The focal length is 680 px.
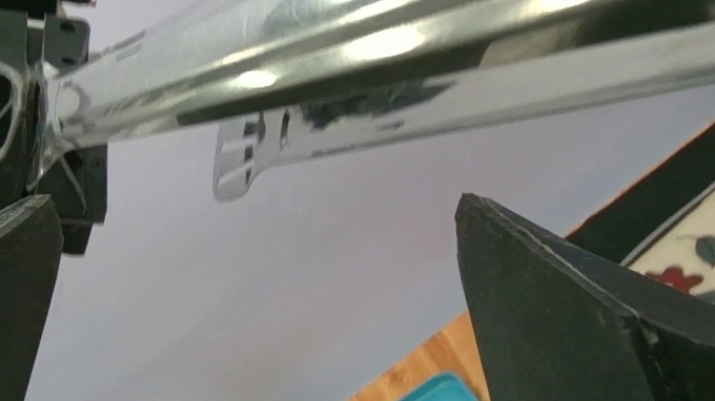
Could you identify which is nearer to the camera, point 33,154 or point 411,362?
point 33,154

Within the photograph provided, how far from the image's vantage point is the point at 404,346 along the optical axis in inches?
30.75

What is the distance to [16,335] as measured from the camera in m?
0.118

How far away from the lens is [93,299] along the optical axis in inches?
27.35

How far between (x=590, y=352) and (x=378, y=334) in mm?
685

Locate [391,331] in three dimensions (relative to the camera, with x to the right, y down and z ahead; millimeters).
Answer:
(34, 142, 773)

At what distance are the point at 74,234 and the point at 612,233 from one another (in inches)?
20.08

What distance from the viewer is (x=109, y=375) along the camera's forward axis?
0.722 meters

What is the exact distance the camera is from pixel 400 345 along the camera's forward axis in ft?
2.550

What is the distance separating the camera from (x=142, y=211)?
68.1 centimetres

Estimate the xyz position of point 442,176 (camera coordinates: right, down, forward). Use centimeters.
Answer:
(8.6, -2.7, 74.1)

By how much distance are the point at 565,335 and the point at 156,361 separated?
0.689 m

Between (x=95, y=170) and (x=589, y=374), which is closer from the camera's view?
(x=589, y=374)

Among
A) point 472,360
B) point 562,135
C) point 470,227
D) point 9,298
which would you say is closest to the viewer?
point 9,298

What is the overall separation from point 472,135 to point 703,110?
23.6cm

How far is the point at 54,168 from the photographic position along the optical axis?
250mm

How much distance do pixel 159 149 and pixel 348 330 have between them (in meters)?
0.286

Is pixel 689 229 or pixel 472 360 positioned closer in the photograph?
pixel 689 229

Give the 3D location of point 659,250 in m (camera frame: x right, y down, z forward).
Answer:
(0.238, 0.038, 0.588)

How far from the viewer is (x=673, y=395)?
80 millimetres

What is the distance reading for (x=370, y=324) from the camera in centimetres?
76.7

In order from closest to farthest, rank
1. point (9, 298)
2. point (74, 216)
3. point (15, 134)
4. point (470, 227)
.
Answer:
point (9, 298), point (470, 227), point (15, 134), point (74, 216)

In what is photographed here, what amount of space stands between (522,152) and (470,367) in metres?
0.240
